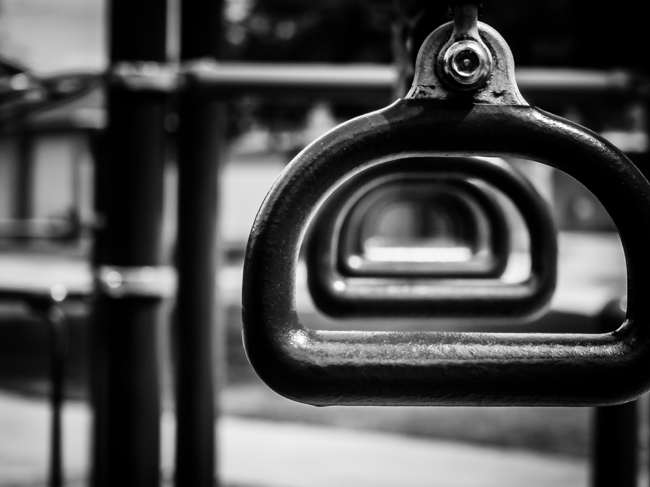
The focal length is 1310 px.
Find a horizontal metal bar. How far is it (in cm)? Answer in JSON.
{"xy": [379, 77], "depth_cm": 227.1}
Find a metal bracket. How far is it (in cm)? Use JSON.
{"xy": [137, 281], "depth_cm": 220.2}
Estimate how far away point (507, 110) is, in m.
1.18
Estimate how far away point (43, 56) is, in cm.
275.9
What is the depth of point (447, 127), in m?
1.18
